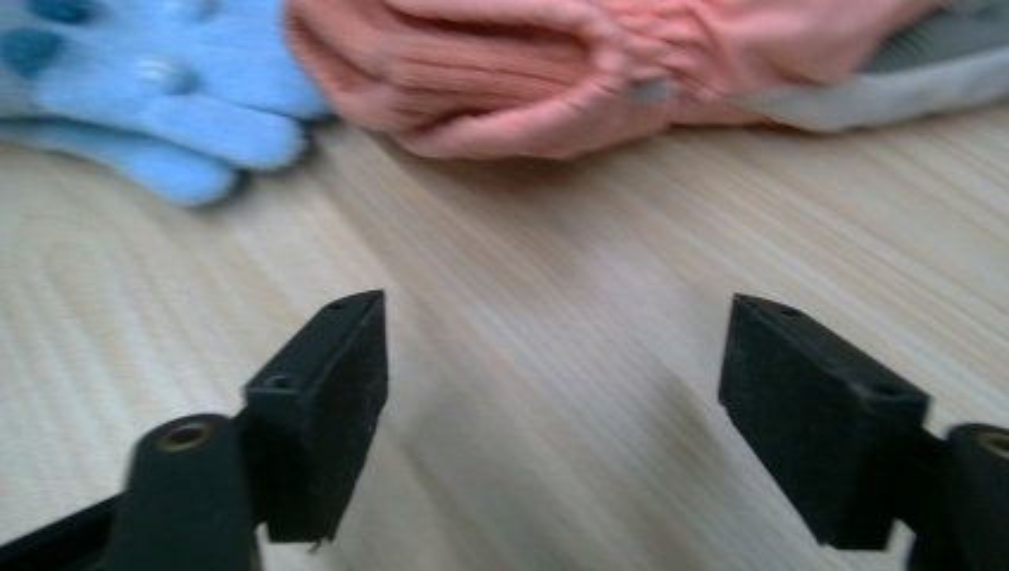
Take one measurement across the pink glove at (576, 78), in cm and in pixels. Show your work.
Real size ≈ 12.2 cm
Edges: (315, 78), (843, 78)
Apparent size = 843 - 315 = 528 px
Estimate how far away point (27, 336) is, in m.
0.12
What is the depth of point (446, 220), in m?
0.14
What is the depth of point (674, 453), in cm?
10.8
